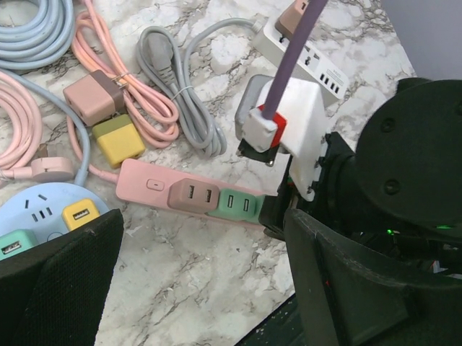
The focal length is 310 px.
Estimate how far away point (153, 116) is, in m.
0.341
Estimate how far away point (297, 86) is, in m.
0.185
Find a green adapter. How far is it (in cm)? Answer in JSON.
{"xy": [11, 245], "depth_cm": 23.0}
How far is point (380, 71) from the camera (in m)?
0.568
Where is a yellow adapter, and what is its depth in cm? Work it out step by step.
Pixel: (81, 213)
Opposite edges: (65, 221), (95, 206)
Size in pixels = sqrt((95 - 65)^2 + (221 - 206)^2) = 34 px
Actual size: about 2.6 cm
Depth = focal length * actual size / size in pixels = 310 * 2.6 / 34 = 23.7 cm
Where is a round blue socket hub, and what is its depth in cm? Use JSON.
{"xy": [40, 210], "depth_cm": 28.2}
